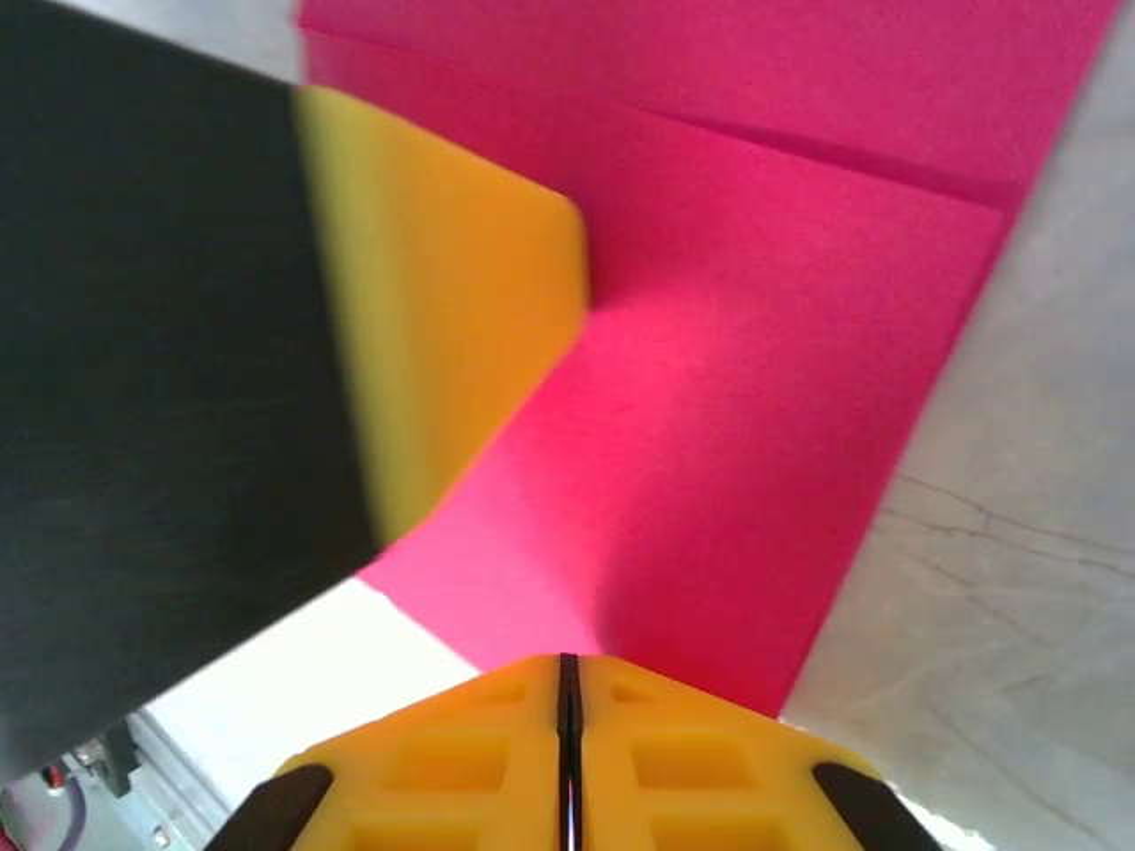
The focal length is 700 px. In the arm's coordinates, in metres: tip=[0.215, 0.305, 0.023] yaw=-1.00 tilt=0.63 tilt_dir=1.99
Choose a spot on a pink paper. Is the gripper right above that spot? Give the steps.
Pink paper: pixel (667, 515)
Where the gripper would land: (615, 645)
Gap right in the picture ≈ 0.007 m
Gap up in the picture ≈ 0.024 m
Picture right, in the arm's axes = (cos(yaw), sin(yaw)) = (cos(-1.00), sin(-1.00)) = (0.540, -0.841)
Picture up, in the arm's axes = (-sin(yaw), cos(yaw)) = (0.841, 0.540)
Move = gap right × picture right + gap up × picture up = 0.007 × (0.540, -0.841) + 0.024 × (0.841, 0.540) = (0.024, 0.007) m
Target = tip + move = (0.215, 0.305) + (0.024, 0.007) = (0.239, 0.312) m
Distance to move = √(0.024² + 0.007²) = 0.025 m
Lined up (within 0.02 m)? 0.025 ≥ 0.02, so no
